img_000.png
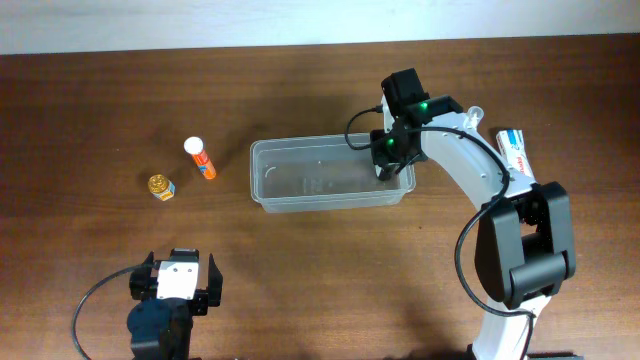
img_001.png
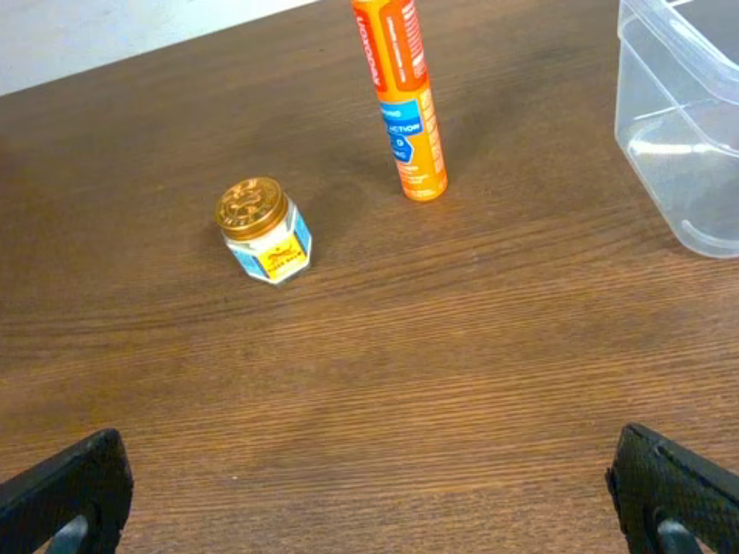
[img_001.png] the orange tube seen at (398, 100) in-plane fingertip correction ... Right 0.01 metres, then up 0.04 metres
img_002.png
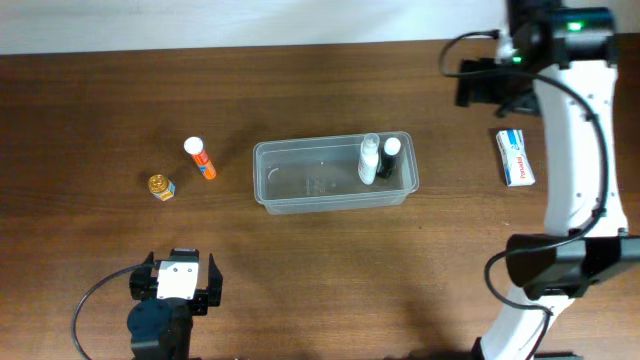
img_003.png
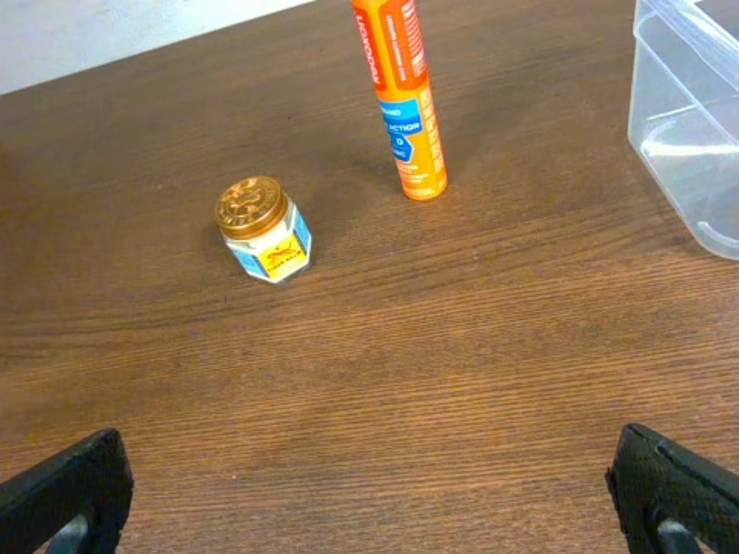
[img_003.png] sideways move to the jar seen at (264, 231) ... Left 0.06 metres
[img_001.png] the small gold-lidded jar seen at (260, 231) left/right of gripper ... Left
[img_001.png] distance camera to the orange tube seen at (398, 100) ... 0.25 metres
